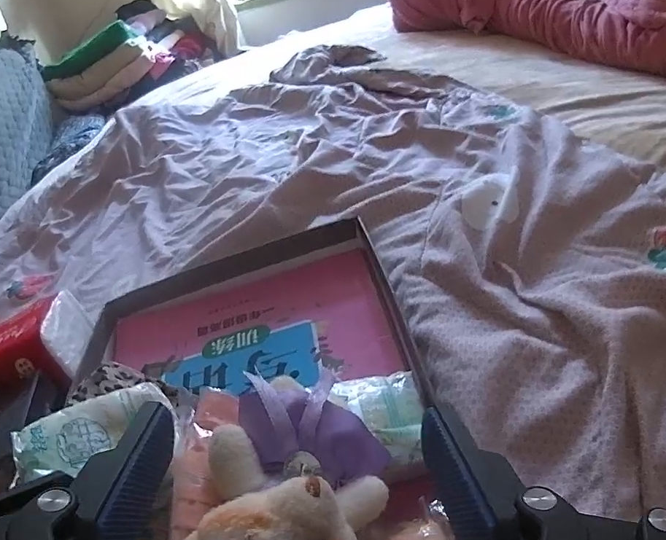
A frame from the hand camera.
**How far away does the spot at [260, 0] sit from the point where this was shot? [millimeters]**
~2549 millimeters

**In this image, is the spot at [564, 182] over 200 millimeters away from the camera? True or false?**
true

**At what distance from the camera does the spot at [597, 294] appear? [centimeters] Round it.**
~23 centimeters

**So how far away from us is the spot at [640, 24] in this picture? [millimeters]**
~472 millimeters

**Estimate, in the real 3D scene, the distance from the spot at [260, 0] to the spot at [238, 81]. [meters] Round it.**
~1.92 meters

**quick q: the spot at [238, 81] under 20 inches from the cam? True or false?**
false

